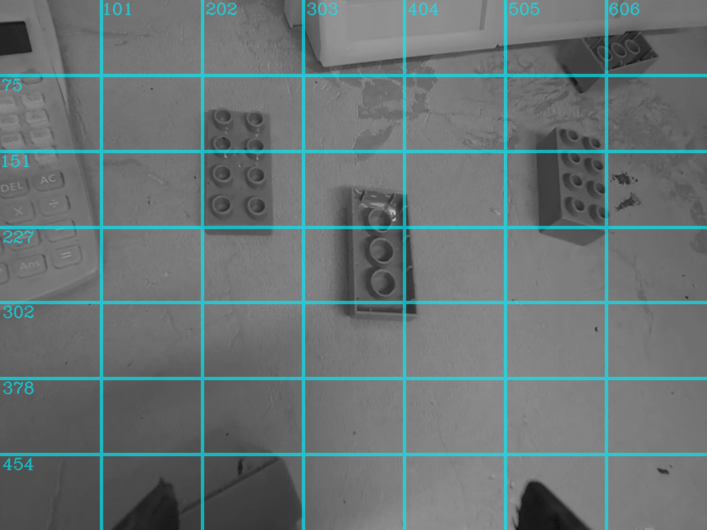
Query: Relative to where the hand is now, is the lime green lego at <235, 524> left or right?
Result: Left.
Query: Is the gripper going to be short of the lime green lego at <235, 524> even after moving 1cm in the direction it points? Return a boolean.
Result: True
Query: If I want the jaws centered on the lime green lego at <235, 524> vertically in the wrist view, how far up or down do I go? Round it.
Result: Down: 4cm.
